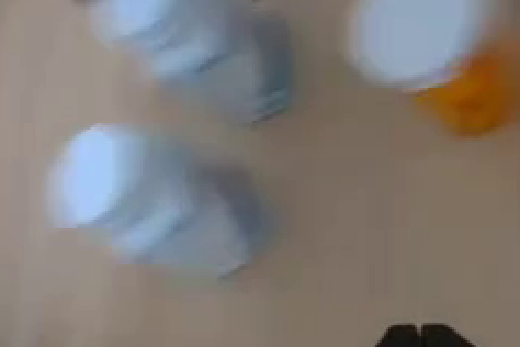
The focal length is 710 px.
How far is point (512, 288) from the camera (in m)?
0.276
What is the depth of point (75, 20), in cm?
50.3
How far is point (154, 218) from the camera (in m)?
0.257
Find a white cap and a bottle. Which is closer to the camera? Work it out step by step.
White cap: pixel (417, 20), depth ≈ 23.8 cm
Bottle: pixel (170, 9), depth ≈ 26.6 cm
Depths: 23.8 < 26.6
Closer: white cap
